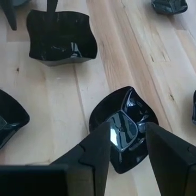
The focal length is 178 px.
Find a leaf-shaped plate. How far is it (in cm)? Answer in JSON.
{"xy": [122, 117], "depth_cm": 22.2}
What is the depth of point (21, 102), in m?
0.225
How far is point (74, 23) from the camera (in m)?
0.252
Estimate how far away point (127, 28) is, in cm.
32.3
